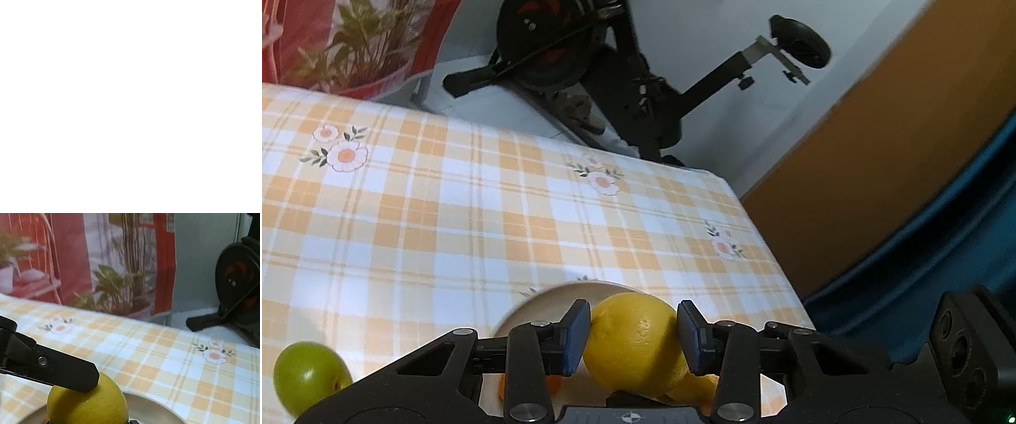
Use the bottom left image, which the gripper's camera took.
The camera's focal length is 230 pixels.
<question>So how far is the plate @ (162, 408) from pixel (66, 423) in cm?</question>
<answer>Approximately 12.3 centimeters.</answer>
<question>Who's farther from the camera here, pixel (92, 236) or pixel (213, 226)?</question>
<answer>Pixel (213, 226).</answer>
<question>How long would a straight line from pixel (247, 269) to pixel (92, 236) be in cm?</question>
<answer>Approximately 78.6 centimeters.</answer>
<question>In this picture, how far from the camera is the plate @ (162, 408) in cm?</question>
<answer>Approximately 21.1 centimeters.</answer>
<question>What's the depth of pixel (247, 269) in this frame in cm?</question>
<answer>Approximately 106.6 centimeters.</answer>
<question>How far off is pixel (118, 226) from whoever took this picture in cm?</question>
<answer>Approximately 78.0 centimeters.</answer>
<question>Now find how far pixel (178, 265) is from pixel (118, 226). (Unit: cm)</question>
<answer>Approximately 73.9 centimeters.</answer>
